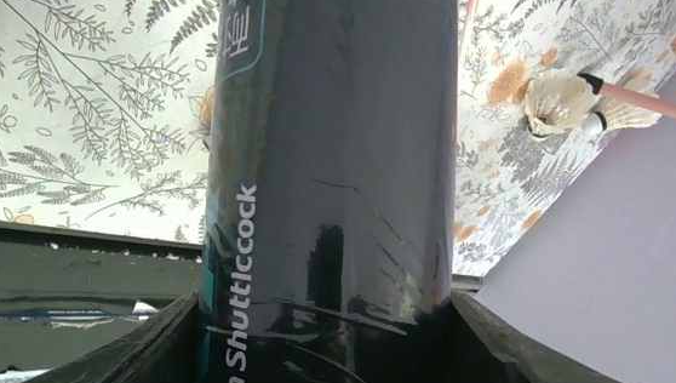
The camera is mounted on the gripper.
(1) what's the gap in depth from the tube located at (330, 178) to point (4, 172)
[A] 43.4cm
[B] 9.9cm
[C] 26.5cm
[D] 16.2cm
Solution: D
(2) which is nearer, point (148, 216) or point (222, 89)
[A] point (148, 216)
[B] point (222, 89)
Solution: B
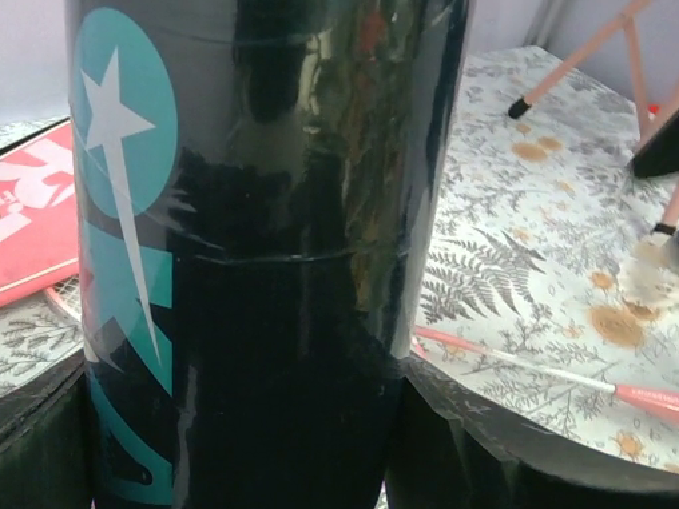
(3) which is nearer, point (619, 235) or the tube located at (263, 278)
[A] the tube located at (263, 278)
[B] point (619, 235)
Solution: A
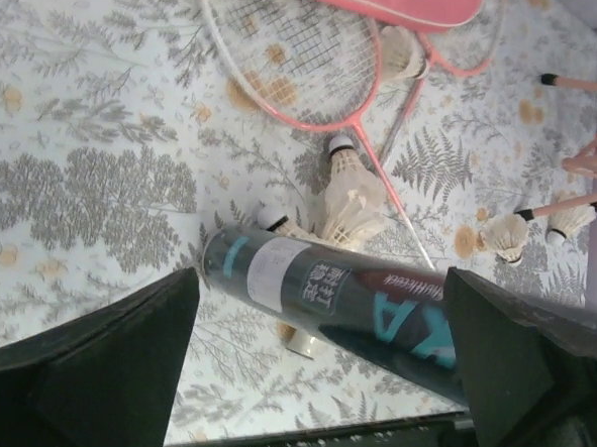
(4) which is nearer, point (218, 190) or the tube located at (343, 294)
[A] the tube located at (343, 294)
[B] point (218, 190)
Solution: A
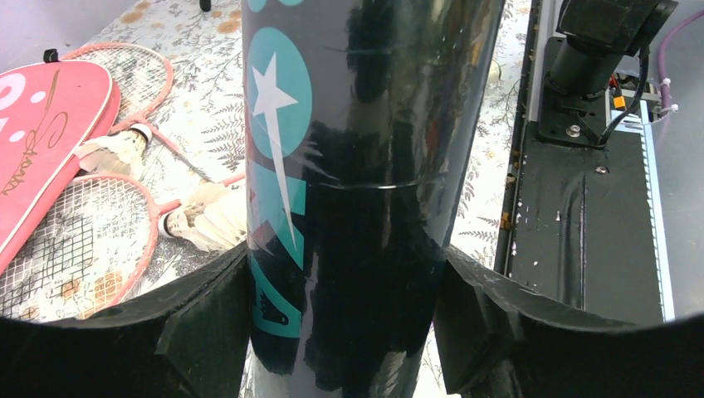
(5) which is nearer, point (16, 228) or the black tube located at (365, 166)
[A] point (16, 228)
[B] the black tube located at (365, 166)
Solution: B
